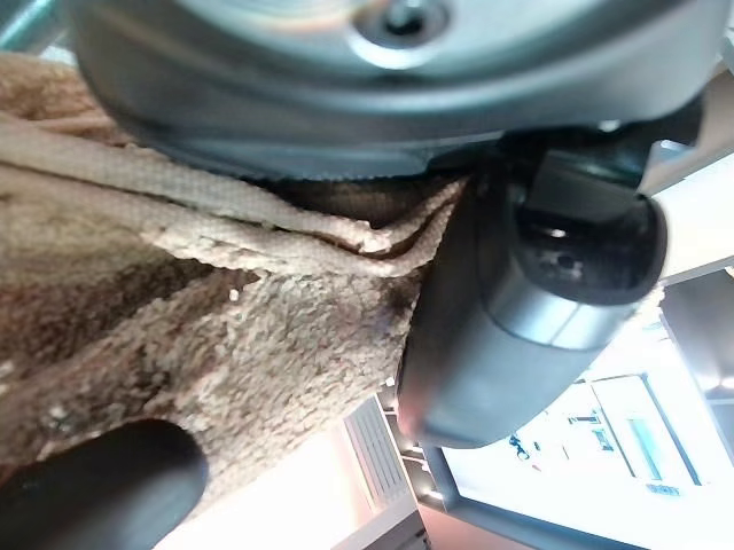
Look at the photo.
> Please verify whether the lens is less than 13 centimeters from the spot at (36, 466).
yep
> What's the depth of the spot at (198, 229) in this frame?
7.1 centimeters
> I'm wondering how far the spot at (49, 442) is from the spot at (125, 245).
4.6 centimeters
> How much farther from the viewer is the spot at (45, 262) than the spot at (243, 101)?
3.4 centimeters
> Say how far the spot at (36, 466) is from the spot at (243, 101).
7.6 centimeters
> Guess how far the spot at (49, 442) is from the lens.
7.5 centimeters
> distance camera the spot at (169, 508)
6.6 centimeters
